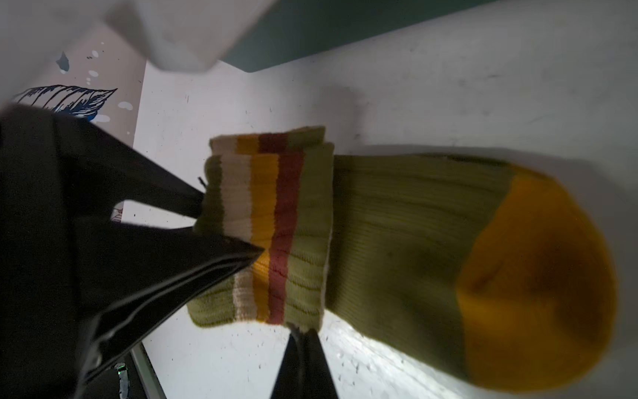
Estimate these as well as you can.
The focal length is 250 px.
(1) Which is farther from the spot the photo was taken from, the point at (542, 77) or the point at (417, 110)?
Solution: the point at (417, 110)
(2) nearer the camera? the point at (443, 98) or the point at (533, 234)
Solution: the point at (533, 234)
(3) What's the depth of the striped cuff at (269, 210) in this frame? (in centimetres)
Solution: approx. 10 centimetres
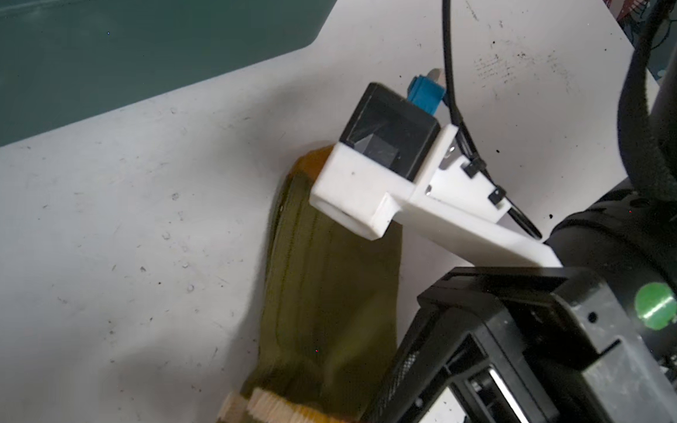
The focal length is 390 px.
(4) Which is farther from the spot the photo was taken from, the point at (120, 365) or the point at (300, 314)?
Solution: the point at (300, 314)
(5) nearer the camera? the point at (53, 146) or the green tray at (53, 55)
Solution: the green tray at (53, 55)
(6) What's the depth of the point at (375, 221) in this frame? (in centimetres)
Solution: approx. 14 centimetres
